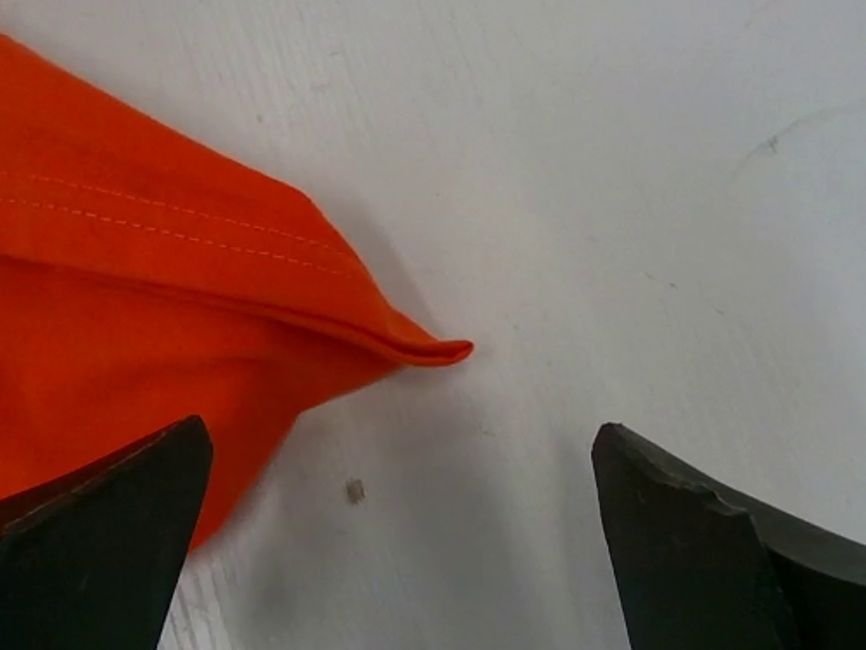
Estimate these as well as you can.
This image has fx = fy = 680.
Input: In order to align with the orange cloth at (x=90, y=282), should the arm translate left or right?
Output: It's left for the orange cloth at (x=90, y=282).
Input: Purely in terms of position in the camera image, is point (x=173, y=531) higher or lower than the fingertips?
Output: Point (x=173, y=531) is lower in the camera image.
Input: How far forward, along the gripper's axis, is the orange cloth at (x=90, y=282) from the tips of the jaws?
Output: Looks like 0.035 m.
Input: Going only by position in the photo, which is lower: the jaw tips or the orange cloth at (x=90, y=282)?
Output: The jaw tips are lower in the photo.
